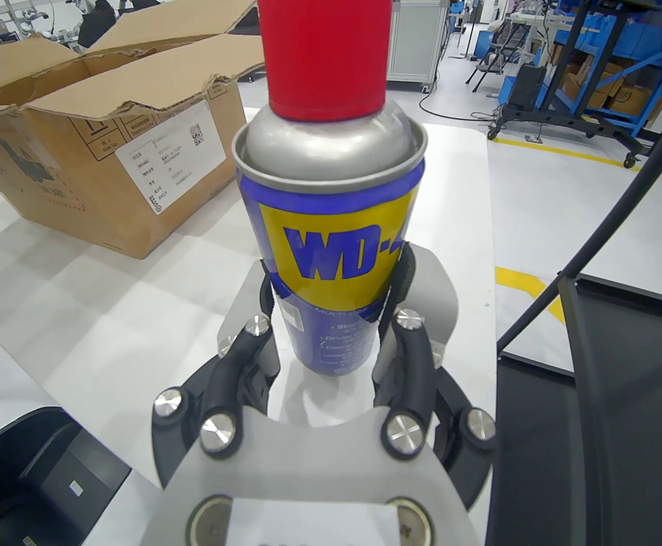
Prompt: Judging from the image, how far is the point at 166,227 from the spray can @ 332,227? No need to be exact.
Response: 28 centimetres

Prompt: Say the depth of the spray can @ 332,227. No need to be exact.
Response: 7 centimetres

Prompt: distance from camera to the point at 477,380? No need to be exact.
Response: 17 centimetres

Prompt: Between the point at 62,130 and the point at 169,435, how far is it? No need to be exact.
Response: 24 centimetres

